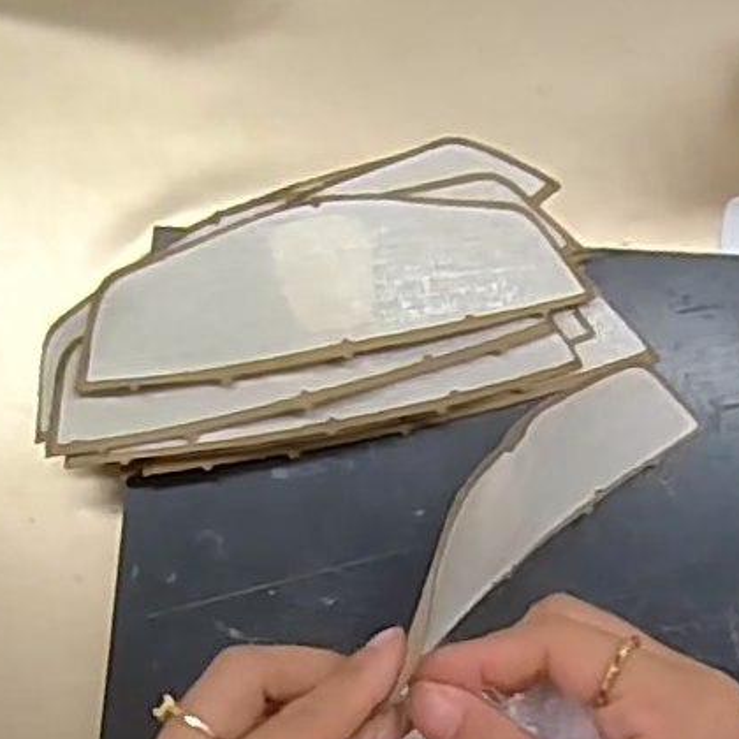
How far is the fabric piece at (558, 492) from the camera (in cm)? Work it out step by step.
Edges: (404, 668), (694, 421)
True size ≈ 12.4 cm
Apparent size = √((694 - 404)² + (668 - 421)²) = 381 px
Focal length ≈ 1020 px
Depth = focal length · true size / apparent size = 1020 · 12.4 / 381 = 33.2 cm
